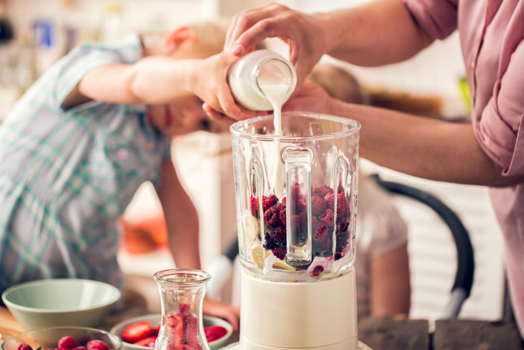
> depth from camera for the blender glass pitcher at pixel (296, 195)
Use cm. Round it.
About 103 centimeters.
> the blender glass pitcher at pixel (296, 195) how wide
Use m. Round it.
Close to 0.14 meters.
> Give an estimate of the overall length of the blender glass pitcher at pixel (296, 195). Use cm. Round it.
around 20 centimeters
